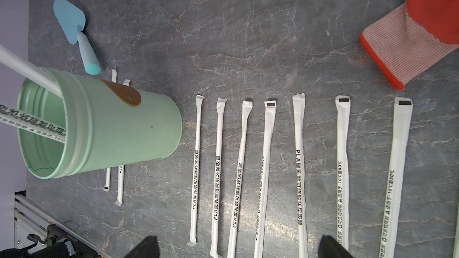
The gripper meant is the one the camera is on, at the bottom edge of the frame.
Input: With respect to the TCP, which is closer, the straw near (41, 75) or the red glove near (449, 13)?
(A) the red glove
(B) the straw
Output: (B)
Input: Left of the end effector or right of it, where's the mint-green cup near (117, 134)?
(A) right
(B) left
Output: (B)
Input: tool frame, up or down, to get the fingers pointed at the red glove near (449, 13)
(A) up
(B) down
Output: (A)
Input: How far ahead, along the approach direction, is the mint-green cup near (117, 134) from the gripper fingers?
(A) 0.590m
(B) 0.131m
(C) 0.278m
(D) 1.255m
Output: (B)
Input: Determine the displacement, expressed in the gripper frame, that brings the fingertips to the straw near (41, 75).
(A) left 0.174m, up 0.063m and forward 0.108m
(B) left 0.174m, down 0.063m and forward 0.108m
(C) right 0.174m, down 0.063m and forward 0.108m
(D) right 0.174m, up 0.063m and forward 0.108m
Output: (A)
